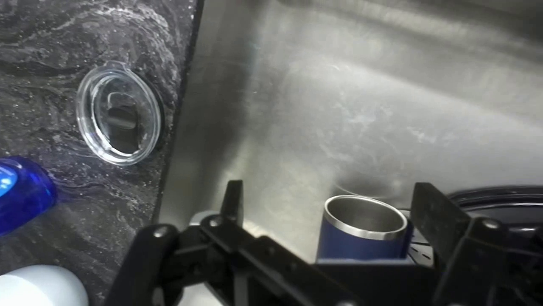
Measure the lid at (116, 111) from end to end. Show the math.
Real size ≈ 9.4 cm
Edges: (95, 68), (140, 159)
Size in the image = √((140 − 95)² + (159 − 68)²) = 102 px
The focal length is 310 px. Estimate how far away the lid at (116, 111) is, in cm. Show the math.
Distance = focal length × real size ÷ size in the image = 310 × 9.4 ÷ 102 = 28.6 cm
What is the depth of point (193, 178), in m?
0.397
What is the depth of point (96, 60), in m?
0.288
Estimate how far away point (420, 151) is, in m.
0.350
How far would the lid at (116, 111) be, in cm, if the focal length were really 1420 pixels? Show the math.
Distance = focal length × real size ÷ size in the image = 1420 × 9.4 ÷ 102 = 130.9 cm
